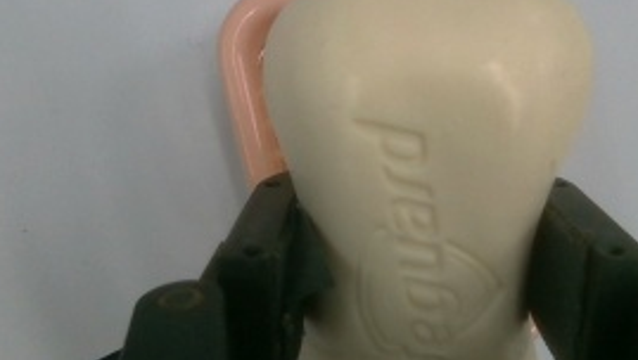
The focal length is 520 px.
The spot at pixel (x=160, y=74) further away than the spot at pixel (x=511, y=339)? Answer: yes
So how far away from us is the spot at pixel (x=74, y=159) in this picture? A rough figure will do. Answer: 0.17 m
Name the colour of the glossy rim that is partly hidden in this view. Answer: Peachy pink
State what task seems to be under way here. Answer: The gripper seems to be picking up or putting down a bar of soap.
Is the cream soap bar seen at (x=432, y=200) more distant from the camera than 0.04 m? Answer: yes
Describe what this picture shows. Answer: A cream bar of soap with raised lettering sits between two dark gripper fingers, above a glossy pink-rimmed item on a pale grey surface.
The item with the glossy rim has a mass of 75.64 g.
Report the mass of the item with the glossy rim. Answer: The item with the glossy rim has a mass of 75.64 g.
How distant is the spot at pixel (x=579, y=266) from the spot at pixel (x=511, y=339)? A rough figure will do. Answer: 0.02 m
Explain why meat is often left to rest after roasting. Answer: Resting helps the meat keep more of its juices when it is cut.
